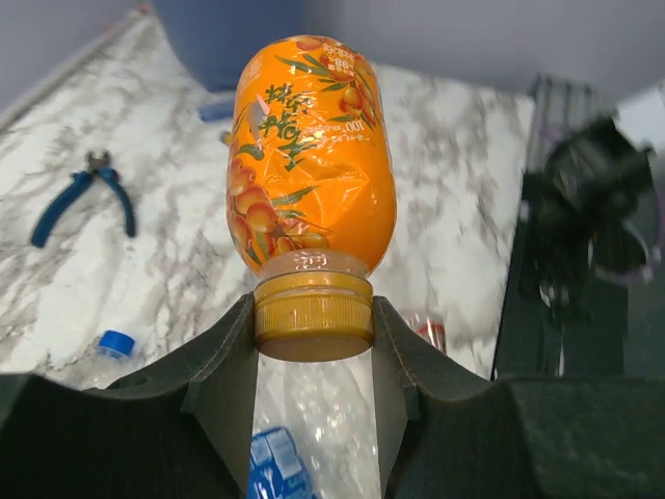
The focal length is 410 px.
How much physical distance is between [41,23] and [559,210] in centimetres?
77.8

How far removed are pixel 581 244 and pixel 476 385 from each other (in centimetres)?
45.7

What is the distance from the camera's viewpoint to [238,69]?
59.1cm

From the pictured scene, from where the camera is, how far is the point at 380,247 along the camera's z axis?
146mm

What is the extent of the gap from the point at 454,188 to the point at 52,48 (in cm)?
66.6

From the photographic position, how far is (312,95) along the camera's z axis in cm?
14.2

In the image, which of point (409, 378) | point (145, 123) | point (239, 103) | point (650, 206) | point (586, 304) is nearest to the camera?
point (409, 378)

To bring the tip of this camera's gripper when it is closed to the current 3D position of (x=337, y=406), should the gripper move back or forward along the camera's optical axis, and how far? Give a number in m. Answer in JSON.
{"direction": "forward", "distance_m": 0.231}

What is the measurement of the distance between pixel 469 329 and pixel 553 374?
0.09 meters

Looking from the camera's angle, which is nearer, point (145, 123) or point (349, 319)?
point (349, 319)

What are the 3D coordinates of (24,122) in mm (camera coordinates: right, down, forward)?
(-452, -192, 584)

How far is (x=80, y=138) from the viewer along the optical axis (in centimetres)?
56.7

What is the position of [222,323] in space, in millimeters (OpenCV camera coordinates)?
(-31, 19, 111)

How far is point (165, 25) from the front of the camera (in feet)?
1.83

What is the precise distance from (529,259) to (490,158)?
0.17 m

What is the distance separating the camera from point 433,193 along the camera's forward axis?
526 millimetres

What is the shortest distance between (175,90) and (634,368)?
69.8cm

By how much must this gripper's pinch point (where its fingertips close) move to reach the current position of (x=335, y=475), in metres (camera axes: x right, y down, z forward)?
(0.006, 0.172, 0.200)

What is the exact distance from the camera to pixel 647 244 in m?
0.49

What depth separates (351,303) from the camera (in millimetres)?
124

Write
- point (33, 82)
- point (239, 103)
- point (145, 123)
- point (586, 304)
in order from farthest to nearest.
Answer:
point (33, 82) → point (145, 123) → point (586, 304) → point (239, 103)

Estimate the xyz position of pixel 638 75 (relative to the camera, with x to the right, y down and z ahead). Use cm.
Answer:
(45.1, -26.7, 60.0)

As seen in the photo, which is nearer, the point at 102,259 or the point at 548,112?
the point at 102,259

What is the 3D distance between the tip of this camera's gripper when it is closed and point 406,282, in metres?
0.32

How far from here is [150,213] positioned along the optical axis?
0.50 metres

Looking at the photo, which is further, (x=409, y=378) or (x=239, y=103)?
(x=239, y=103)

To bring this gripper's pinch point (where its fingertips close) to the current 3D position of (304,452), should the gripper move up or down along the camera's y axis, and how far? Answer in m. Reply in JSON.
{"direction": "down", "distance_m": 0.156}
